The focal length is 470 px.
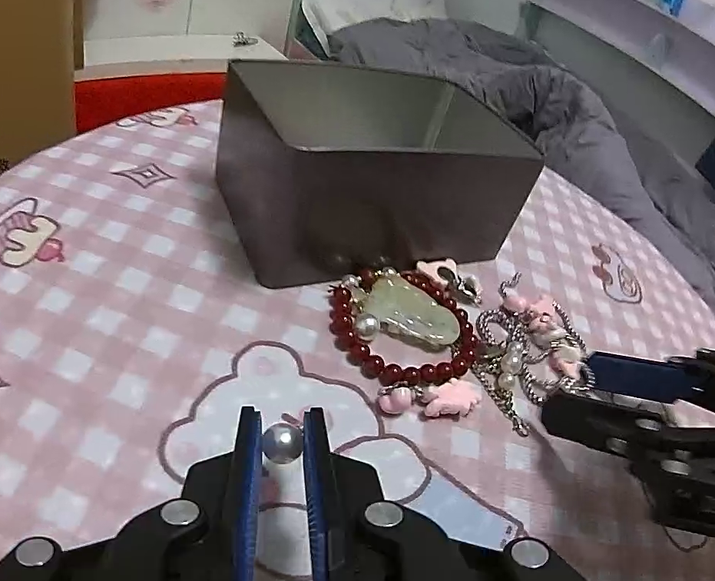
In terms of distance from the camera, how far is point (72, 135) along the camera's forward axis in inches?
33.62

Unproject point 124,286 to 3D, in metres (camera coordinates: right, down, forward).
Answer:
(-0.094, -0.002, 0.177)

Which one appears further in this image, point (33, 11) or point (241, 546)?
point (33, 11)

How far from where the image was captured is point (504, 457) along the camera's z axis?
17.2cm

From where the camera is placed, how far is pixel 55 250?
0.584 ft

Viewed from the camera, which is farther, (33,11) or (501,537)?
(33,11)

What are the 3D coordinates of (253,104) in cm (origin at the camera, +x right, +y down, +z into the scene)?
(-4.0, -7.5, 17.8)

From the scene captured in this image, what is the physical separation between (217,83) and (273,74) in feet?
3.941

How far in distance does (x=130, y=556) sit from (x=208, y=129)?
273mm

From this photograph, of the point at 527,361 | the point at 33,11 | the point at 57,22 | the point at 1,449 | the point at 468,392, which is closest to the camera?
the point at 1,449

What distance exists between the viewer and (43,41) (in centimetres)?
66.3

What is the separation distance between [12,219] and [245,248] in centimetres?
11.8

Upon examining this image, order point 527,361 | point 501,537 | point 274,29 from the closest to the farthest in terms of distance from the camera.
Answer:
point 501,537 < point 527,361 < point 274,29

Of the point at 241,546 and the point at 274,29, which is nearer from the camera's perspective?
the point at 241,546

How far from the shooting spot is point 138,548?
0.205ft

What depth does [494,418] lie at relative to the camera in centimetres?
18.4

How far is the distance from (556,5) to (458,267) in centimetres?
221.7

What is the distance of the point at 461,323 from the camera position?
0.687 ft

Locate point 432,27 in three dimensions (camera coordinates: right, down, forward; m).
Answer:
(0.291, -0.905, 1.457)

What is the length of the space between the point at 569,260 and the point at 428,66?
1.178 m

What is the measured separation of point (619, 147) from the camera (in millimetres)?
910

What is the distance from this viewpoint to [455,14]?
181.0 cm

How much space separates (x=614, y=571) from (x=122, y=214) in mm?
270
